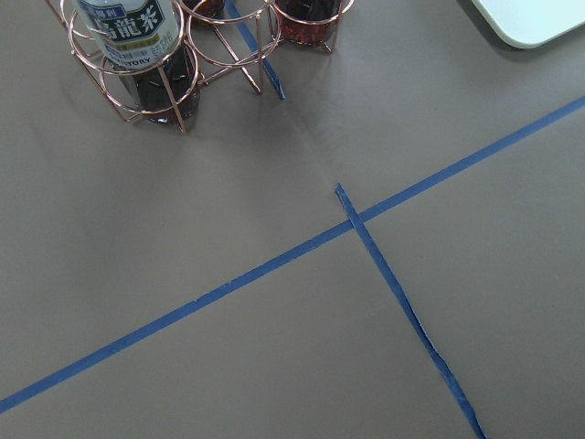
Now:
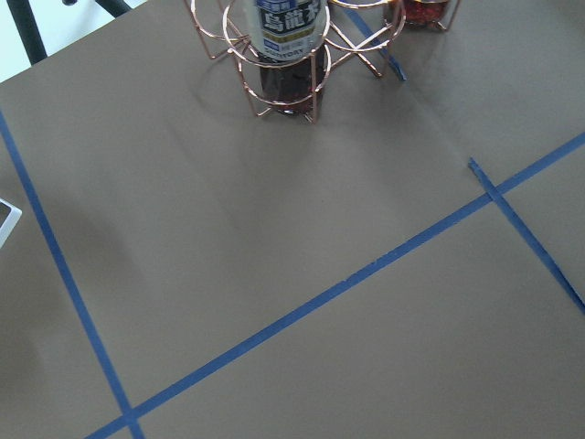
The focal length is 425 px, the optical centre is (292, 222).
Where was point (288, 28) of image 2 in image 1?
[123, 36]
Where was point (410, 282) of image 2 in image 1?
[263, 305]
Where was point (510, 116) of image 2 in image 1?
[381, 145]
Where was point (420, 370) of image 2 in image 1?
[261, 397]
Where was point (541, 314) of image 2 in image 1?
[386, 344]
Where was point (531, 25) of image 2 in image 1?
[413, 57]
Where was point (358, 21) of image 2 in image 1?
[247, 35]
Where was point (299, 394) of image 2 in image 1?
[134, 417]
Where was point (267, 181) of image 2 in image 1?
[129, 190]
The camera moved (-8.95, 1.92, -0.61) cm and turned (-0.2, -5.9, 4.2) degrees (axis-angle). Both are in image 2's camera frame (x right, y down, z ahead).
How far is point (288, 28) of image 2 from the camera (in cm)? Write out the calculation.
Same point in image 1: (123, 36)
Lens distortion: small
Without the rotation = (123, 36) rotated by (0.2, 5.9, -4.2) degrees = (159, 52)
Parallax in x = 159 - 288 = -129 px
Pixels from centre = 159 - 292 = -133 px
Depth = (focal length * move right - pixels from centre * move ahead) / parallax = (425 * (-8.95) - (-133) * (-0.61)) / (-129) = (-3803.75 - 81.13) / (-129) = -3884.88 / (-129) = 30.1 cm
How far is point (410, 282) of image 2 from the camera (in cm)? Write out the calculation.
Same point in image 1: (263, 305)
Lens distortion: small
Without the rotation = (263, 305) rotated by (0.2, 5.9, -4.2) degrees = (313, 304)
Parallax in x = 313 - 410 = -97 px
Pixels from centre = 313 - 292 = 21 px
Depth = (focal length * move right - pixels from centre * move ahead) / parallax = (425 * (-8.95) - 21 * (-0.61)) / (-97) = (-3803.75 - (-12.81)) / (-97) = -3790.94 / (-97) = 39.1 cm
